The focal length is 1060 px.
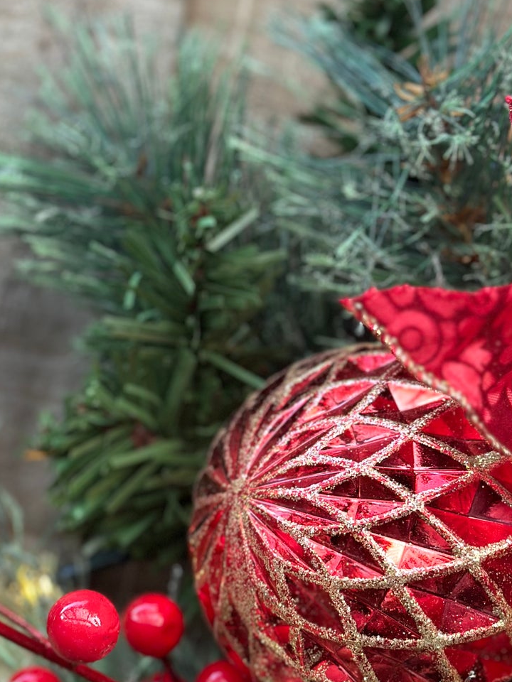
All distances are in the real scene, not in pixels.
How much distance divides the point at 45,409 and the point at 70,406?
0.09 m

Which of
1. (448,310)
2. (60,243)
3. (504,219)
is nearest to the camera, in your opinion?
(448,310)

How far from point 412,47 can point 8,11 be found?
22cm

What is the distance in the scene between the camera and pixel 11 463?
595mm

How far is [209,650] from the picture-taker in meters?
0.52

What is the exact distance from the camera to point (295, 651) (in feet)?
1.14

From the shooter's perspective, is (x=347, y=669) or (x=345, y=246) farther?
(x=345, y=246)

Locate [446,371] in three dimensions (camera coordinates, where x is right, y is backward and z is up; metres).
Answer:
(0.05, -0.28, -0.01)

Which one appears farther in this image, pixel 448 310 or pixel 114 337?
pixel 114 337

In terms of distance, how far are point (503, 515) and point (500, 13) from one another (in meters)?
0.29

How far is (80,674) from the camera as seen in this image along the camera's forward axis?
0.37m

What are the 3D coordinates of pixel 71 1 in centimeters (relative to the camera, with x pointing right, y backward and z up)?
(-10, -57, 18)

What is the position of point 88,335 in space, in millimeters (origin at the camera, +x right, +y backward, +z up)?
(-79, -500, 3)

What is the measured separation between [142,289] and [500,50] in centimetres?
18

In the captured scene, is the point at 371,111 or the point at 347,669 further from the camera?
the point at 371,111

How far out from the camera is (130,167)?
52 centimetres

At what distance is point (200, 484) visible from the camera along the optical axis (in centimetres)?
39

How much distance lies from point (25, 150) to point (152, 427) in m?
0.19

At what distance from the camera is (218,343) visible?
0.49 metres

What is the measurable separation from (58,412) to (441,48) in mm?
284

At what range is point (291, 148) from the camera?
0.53 meters

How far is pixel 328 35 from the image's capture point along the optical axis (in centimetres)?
51

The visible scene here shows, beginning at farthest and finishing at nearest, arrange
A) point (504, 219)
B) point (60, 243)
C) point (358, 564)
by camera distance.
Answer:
1. point (60, 243)
2. point (504, 219)
3. point (358, 564)
